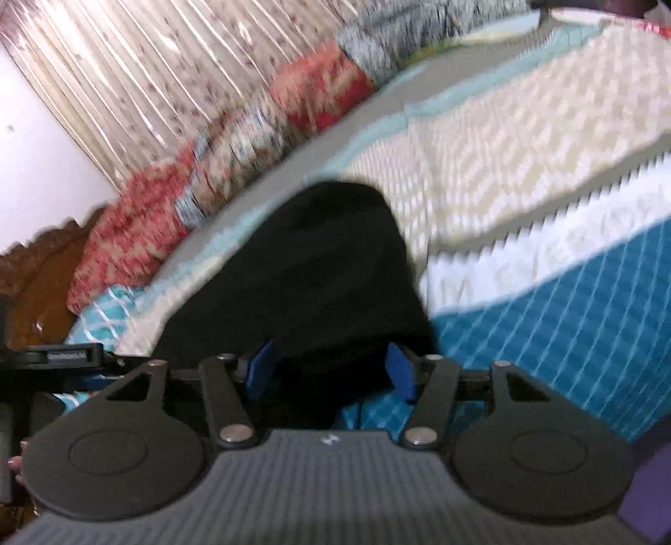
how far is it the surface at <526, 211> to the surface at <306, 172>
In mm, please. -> 477 millimeters or so.
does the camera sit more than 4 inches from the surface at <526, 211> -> Yes
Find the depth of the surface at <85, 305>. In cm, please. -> Looks like 94.5 centimeters.
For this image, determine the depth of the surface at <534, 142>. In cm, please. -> The depth is 21.6 centimeters.
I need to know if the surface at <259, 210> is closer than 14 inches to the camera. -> No
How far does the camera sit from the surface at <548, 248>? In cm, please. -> About 15.3 centimeters from the camera.
